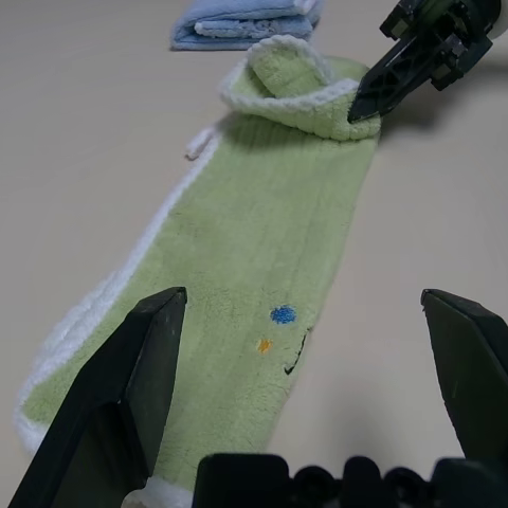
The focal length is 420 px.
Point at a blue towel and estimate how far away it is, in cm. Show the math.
Location: (214, 23)
Opposite edges: (175, 24), (314, 24)
Size in pixels = 314 - 175 = 139 px
Actual size: about 16.4 cm
Distance from the camera = focal length * actual size / size in pixels = 420 * 16.4 / 139 = 49.6 cm
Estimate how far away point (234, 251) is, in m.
0.246
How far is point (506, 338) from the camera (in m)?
0.091
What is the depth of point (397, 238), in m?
0.262
